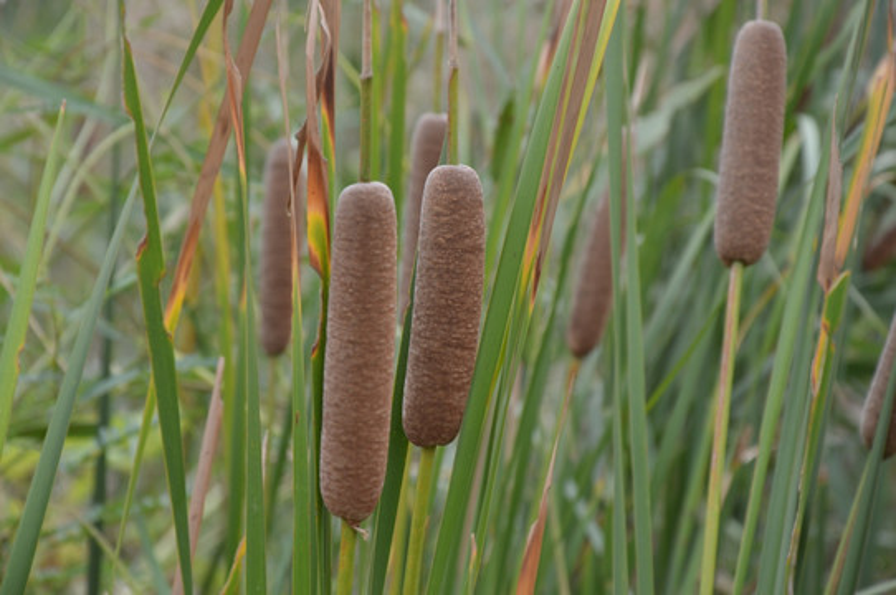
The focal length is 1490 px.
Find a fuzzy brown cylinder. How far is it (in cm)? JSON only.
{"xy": [357, 351], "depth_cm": 69.4}
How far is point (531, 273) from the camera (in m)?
0.77
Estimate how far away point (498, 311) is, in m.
0.73
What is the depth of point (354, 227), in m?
0.68
